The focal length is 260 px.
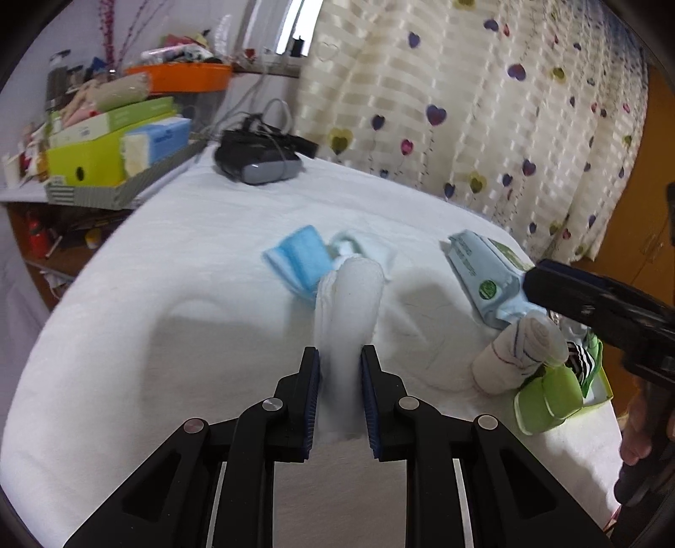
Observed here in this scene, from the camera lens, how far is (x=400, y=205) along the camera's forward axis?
0.448m

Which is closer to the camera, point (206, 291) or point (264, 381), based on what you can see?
point (264, 381)

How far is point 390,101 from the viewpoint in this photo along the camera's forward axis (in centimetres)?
53.3

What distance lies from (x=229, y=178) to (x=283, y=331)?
28.9 centimetres

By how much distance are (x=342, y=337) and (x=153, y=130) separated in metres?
0.420

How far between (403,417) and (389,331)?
0.153m

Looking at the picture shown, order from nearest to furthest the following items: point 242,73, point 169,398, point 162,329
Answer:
point 169,398 → point 162,329 → point 242,73

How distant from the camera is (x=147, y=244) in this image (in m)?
0.213

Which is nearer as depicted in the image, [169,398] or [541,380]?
[169,398]

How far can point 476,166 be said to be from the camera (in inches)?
26.81

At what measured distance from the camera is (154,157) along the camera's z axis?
29.4 cm

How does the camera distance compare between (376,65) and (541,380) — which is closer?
(541,380)

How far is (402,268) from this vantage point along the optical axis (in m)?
0.301

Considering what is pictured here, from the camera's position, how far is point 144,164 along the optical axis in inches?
11.32

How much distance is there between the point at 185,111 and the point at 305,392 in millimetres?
712

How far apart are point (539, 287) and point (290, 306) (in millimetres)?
179

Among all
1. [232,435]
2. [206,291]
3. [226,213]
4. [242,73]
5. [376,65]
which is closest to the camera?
[232,435]

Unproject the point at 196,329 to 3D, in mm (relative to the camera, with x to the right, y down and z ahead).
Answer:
(-103, 32, 170)

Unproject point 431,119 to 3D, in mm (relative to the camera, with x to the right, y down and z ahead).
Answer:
(273, -482, 601)

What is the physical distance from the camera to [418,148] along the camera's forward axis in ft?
2.159

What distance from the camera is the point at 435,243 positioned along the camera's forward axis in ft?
1.236

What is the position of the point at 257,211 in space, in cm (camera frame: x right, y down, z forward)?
(-10.0, -9.3, 30.5)

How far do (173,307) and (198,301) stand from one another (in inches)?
0.89
